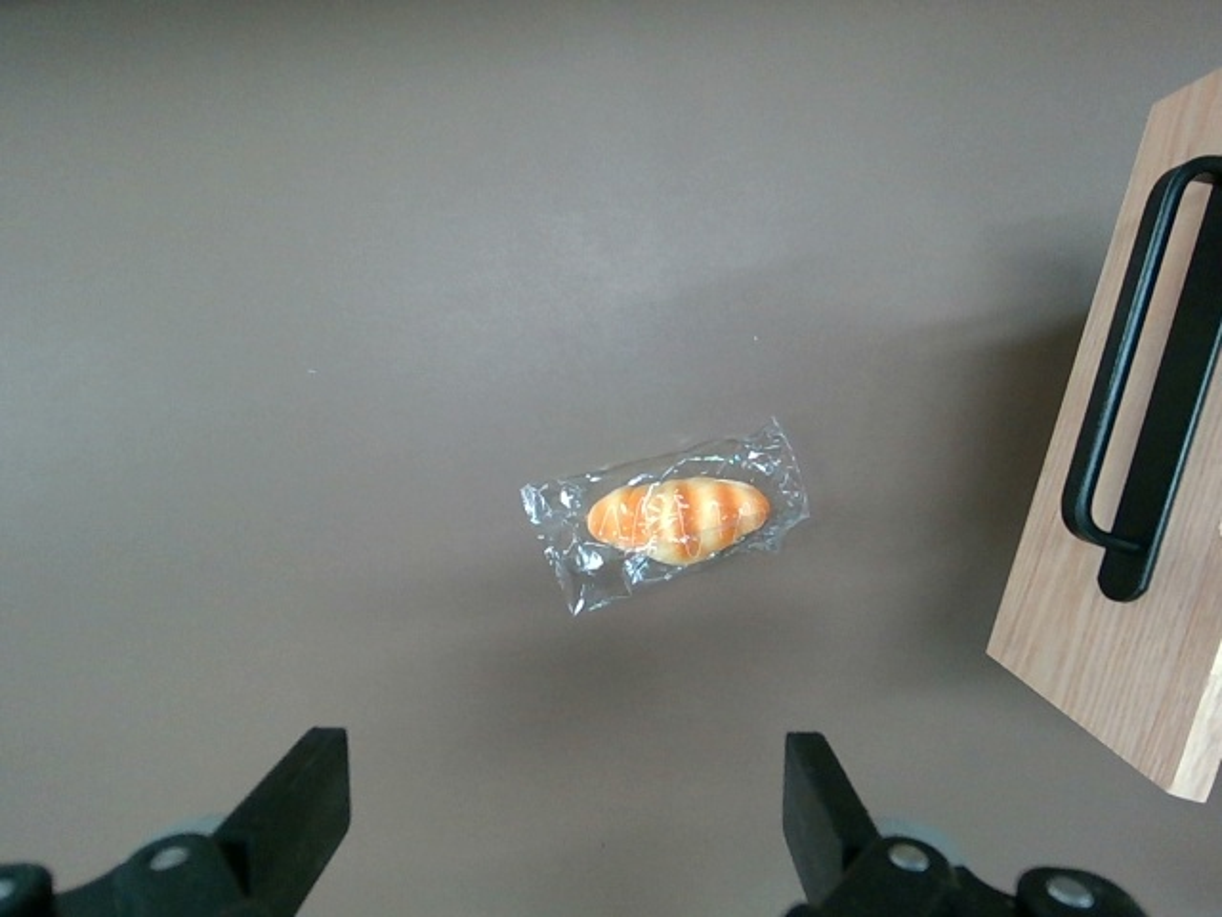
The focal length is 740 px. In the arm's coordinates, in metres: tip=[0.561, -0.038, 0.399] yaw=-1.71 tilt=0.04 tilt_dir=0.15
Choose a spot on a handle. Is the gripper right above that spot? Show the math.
Handle: pixel (1186, 367)
Where the gripper would land: (601, 475)
Error right in the image ~ 0.256 m
Error up in the image ~ 0.073 m
Image right, in the arm's axes = (cos(yaw), sin(yaw)) = (cos(-1.71), sin(-1.71)) = (-0.139, -0.990)
Image up, in the arm's axes = (-sin(yaw), cos(yaw)) = (0.990, -0.139)
Move = error right * image right + error up * image up = 0.256 * (-0.139, -0.990) + 0.073 * (0.990, -0.139) = (0.037, -0.264) m
Goal = tip + move = (0.561, -0.038) + (0.037, -0.264) = (0.598, -0.302) m
Distance to move = sqrt(0.037**2 + (-0.264)**2) = 0.267 m
Lined up (within 0.02 m)? 0.267 >= 0.02, so no
